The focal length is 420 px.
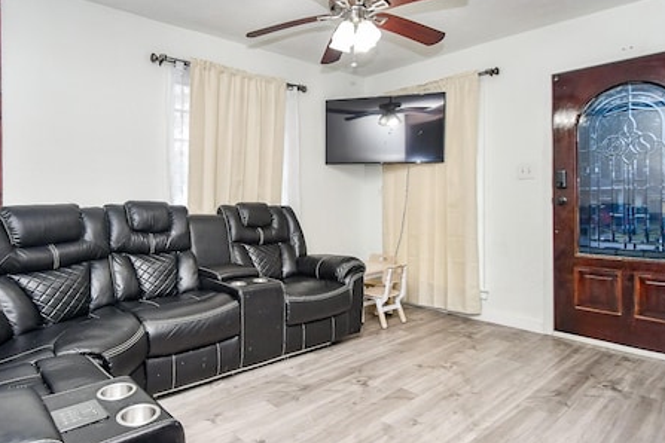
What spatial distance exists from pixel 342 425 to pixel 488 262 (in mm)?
2507

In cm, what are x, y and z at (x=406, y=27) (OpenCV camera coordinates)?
(44, -119, 255)

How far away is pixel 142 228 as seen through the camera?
2.89 m

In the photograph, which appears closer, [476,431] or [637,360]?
[476,431]

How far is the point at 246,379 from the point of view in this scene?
8.91ft

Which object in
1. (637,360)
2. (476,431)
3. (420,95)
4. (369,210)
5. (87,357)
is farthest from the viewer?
(369,210)

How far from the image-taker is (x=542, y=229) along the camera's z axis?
12.7ft

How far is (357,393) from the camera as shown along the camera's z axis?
8.55ft

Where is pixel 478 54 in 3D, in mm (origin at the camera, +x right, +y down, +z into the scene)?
(1370, -1623, 4137)

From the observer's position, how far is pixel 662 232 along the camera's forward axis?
3351 millimetres

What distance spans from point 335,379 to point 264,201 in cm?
189

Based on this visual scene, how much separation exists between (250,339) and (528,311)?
8.33 feet

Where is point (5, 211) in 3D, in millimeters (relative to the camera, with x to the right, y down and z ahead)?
(-1944, -55, 2255)

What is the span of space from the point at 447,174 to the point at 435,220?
0.48 metres

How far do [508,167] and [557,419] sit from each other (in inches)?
89.2

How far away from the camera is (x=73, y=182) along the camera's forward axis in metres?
2.86

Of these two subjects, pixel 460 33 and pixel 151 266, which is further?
pixel 460 33

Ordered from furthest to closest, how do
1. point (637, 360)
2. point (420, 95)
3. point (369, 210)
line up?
point (369, 210) > point (420, 95) > point (637, 360)

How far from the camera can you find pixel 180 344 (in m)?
2.39

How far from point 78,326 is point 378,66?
3883mm

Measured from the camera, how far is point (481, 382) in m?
2.85

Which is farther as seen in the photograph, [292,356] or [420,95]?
[420,95]

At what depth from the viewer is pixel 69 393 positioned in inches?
49.5
